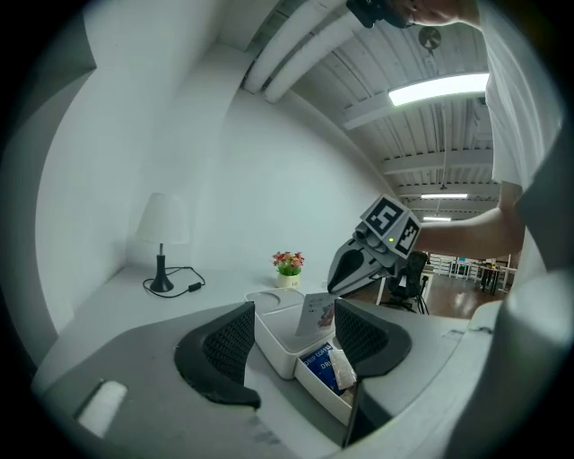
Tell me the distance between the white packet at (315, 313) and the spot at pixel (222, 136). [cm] 121.6 centimetres
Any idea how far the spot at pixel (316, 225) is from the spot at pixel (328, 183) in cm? 55.6 centimetres
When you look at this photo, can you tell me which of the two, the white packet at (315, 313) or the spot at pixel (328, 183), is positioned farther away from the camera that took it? The spot at pixel (328, 183)
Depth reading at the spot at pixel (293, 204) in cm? 128.6 centimetres
